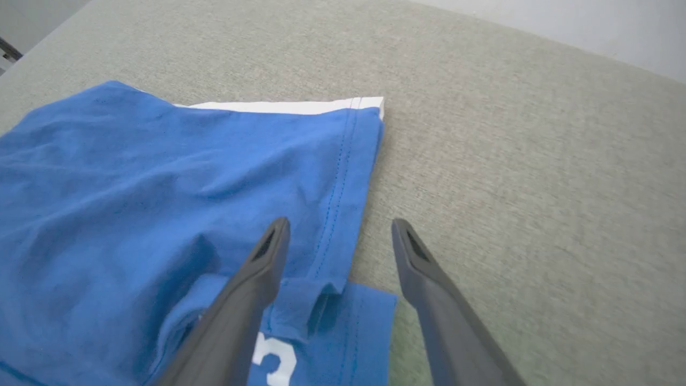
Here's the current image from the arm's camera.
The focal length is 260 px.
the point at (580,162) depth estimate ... 148 millimetres.
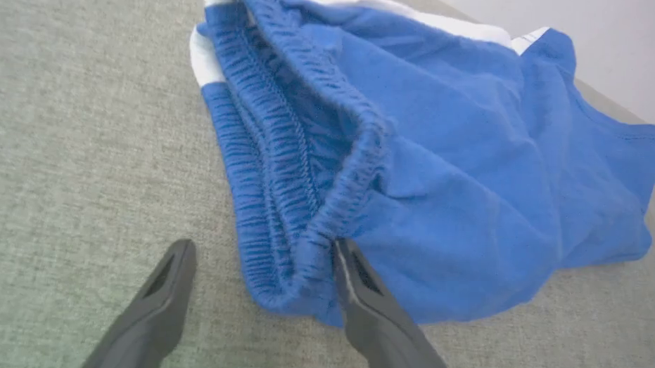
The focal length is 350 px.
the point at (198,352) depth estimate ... 92 millimetres.
